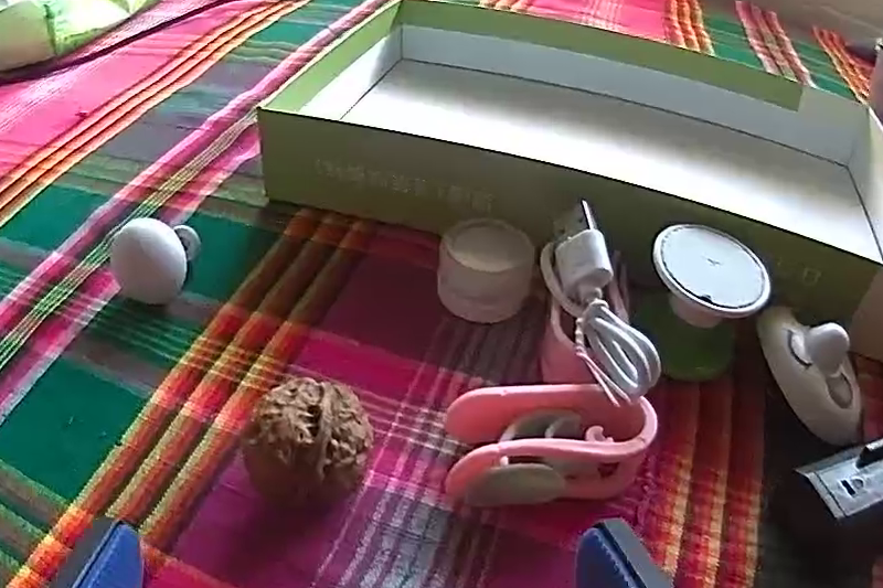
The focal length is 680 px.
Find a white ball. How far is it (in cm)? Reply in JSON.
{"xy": [151, 255], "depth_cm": 18.8}
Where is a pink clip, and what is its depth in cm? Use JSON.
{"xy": [563, 439], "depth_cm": 15.0}
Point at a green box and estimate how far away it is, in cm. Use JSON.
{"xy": [434, 116], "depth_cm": 27.8}
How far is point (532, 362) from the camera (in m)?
0.181
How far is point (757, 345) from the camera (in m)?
0.182
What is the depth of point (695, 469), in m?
0.154
